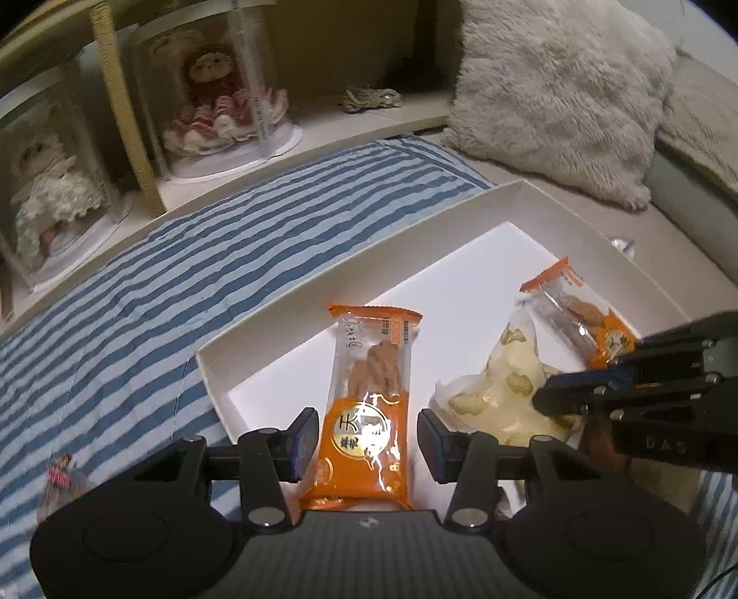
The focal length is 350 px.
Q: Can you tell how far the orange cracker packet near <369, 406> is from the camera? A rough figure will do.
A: 18 centimeters
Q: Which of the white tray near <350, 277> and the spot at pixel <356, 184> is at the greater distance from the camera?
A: the spot at pixel <356, 184>
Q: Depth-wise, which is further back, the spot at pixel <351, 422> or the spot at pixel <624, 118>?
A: the spot at pixel <624, 118>
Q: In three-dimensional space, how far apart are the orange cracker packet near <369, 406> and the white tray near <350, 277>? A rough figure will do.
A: 9 centimeters
